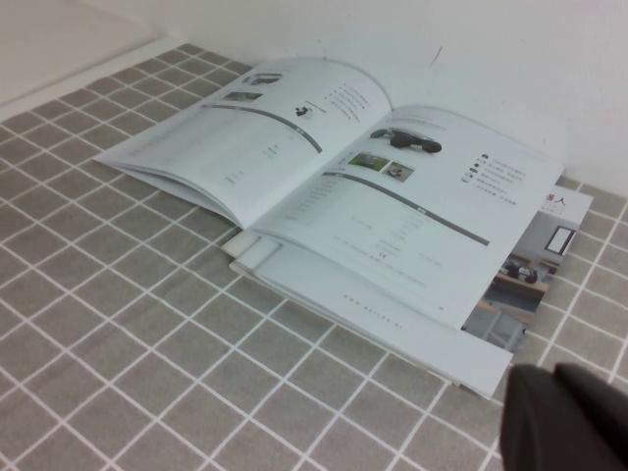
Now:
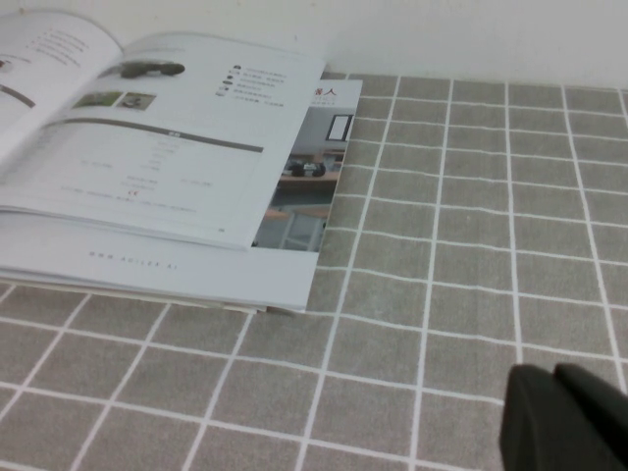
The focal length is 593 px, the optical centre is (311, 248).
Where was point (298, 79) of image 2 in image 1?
[535, 181]
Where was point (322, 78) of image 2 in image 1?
[557, 183]
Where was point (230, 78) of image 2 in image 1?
[476, 166]
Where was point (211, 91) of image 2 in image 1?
[458, 176]
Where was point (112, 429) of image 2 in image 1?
[336, 433]
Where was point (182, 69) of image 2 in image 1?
[439, 148]
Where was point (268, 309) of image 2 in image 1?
[461, 385]
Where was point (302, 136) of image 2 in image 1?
[524, 239]
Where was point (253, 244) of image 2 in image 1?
[462, 328]
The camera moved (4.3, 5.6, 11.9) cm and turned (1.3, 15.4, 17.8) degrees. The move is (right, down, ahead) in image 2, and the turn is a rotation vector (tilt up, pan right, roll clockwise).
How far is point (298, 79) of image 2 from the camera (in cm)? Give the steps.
Same point in image 1: (535, 181)
Lens distortion: small
With the camera's turn undone = (535, 181) rotated by (-1.3, -15.4, -17.8) degrees = (341, 160)
Parallax in y = 160 − 79 = 81 px
Pixels from centre = 160 − 248 = -88 px
Depth = (focal length × move down − pixels from centre × move ahead) ÷ parallax = (593 × 5.6 − (-88) × 11.9) ÷ 81 = (3320.8 − (-1047.2)) ÷ 81 = 4368 ÷ 81 = 53.9 cm
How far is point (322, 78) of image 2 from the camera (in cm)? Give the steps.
Same point in image 1: (557, 183)
Lens distortion: small
With the camera's turn undone = (557, 183) rotated by (-1.3, -15.4, -17.8) degrees = (360, 157)
Parallax in y = 157 − 78 = 79 px
Pixels from centre = 157 − 248 = -91 px
Depth = (focal length × move down − pixels from centre × move ahead) ÷ parallax = (593 × 5.6 − (-91) × 11.9) ÷ 79 = (3320.8 − (-1082.9)) ÷ 79 = 4403.7 ÷ 79 = 55.7 cm
